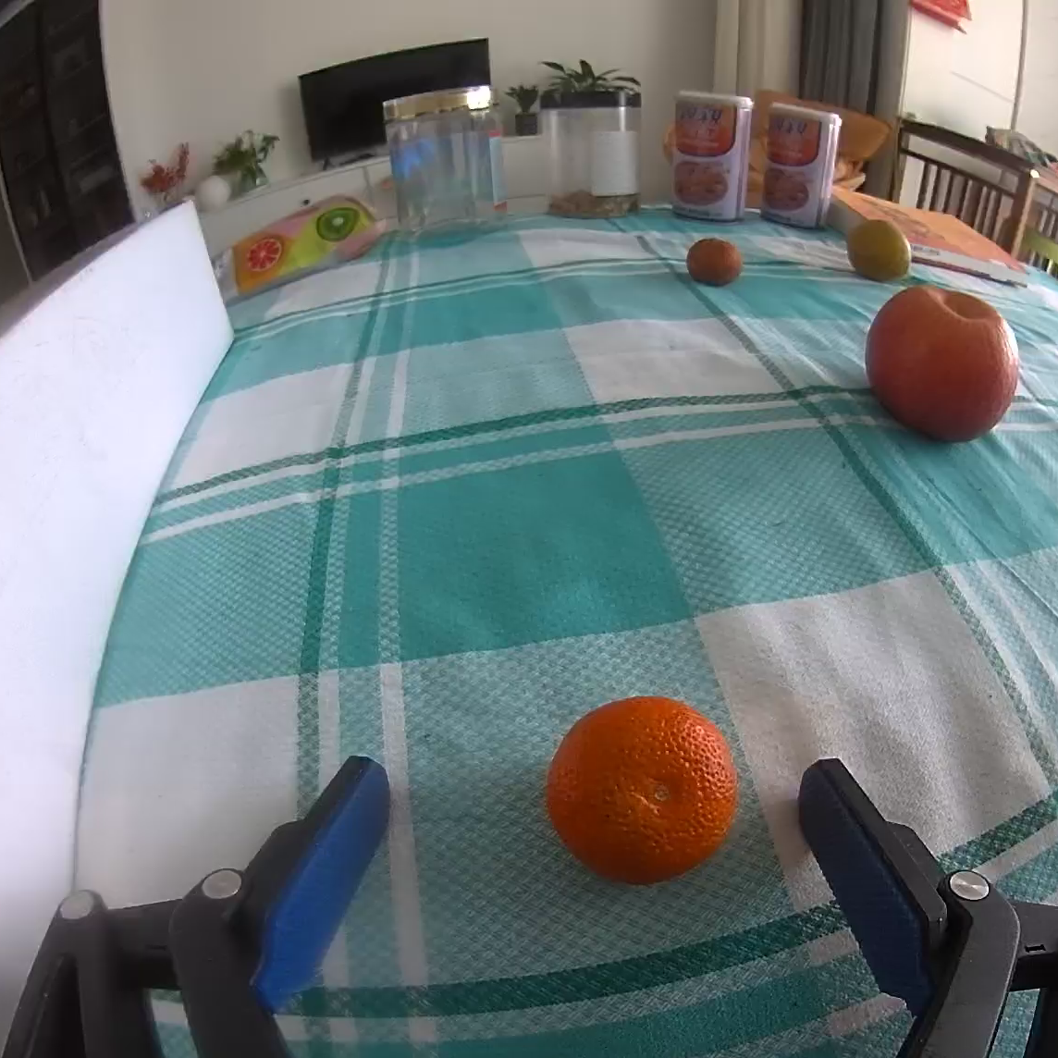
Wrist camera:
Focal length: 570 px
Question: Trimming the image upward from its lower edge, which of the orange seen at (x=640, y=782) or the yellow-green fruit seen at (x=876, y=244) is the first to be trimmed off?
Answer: the orange

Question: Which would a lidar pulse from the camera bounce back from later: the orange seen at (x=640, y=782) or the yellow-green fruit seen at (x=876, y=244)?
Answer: the yellow-green fruit

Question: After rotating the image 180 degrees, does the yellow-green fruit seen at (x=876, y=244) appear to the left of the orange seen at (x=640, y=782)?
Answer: yes

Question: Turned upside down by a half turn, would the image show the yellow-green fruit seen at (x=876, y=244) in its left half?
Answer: yes

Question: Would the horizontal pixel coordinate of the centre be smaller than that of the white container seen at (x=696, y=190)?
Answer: yes

